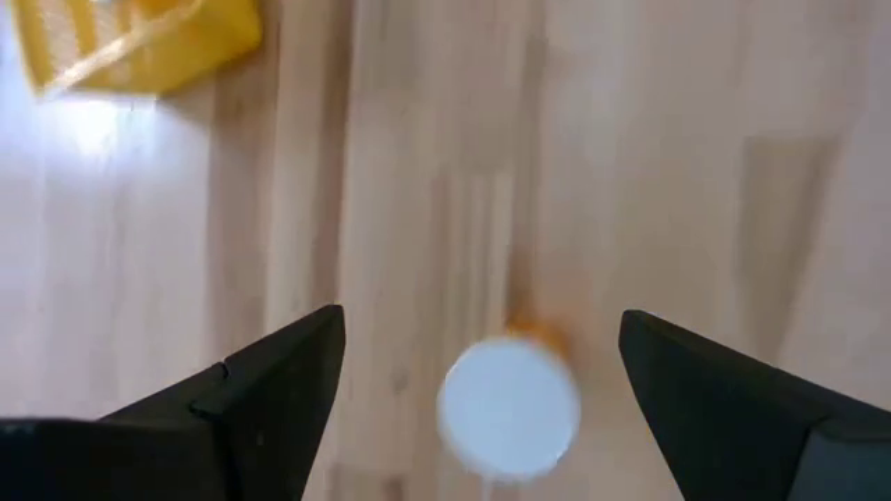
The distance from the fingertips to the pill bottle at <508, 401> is 2in.
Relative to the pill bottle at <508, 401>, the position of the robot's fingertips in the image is higher.
